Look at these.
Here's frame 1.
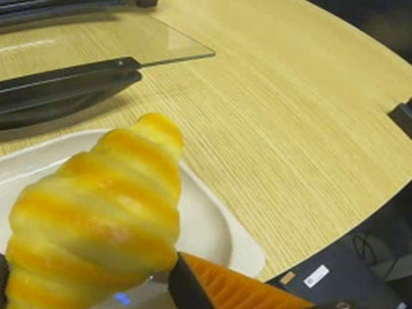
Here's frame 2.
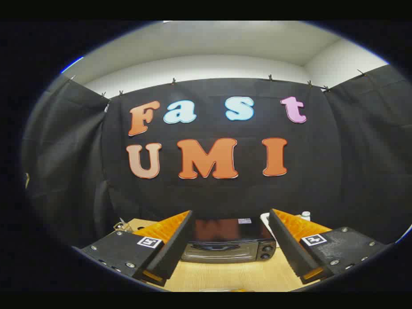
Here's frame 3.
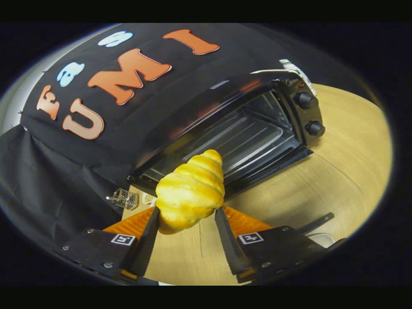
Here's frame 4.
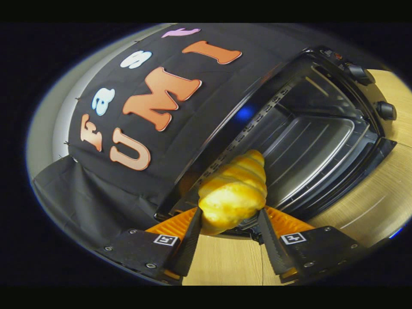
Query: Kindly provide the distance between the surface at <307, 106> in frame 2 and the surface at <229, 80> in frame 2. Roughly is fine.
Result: 581mm
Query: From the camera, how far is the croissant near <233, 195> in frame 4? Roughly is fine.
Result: 120mm
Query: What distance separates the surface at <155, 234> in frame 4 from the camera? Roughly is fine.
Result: 79mm
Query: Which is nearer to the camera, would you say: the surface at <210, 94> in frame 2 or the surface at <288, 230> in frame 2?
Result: the surface at <288, 230> in frame 2
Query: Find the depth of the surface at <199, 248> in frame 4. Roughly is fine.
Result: 414mm
